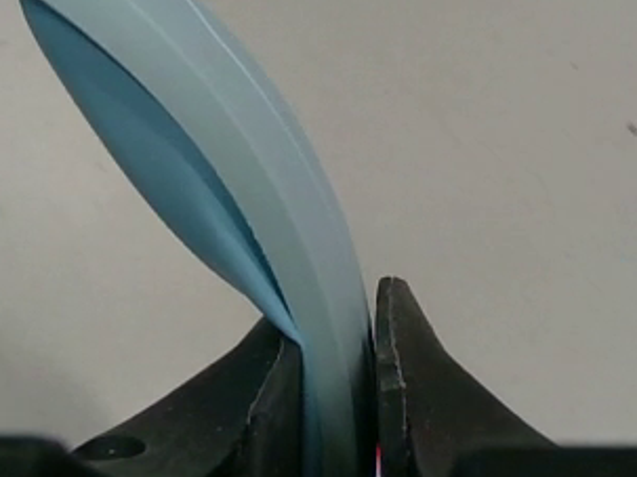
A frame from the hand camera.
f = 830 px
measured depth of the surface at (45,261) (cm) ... 42.2
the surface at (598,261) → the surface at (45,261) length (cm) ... 28.9
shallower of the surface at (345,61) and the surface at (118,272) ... surface at (118,272)
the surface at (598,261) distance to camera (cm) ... 44.0
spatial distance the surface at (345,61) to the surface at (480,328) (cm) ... 18.3
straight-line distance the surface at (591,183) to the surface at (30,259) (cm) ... 30.6
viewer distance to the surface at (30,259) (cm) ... 42.2
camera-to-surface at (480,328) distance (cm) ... 41.8
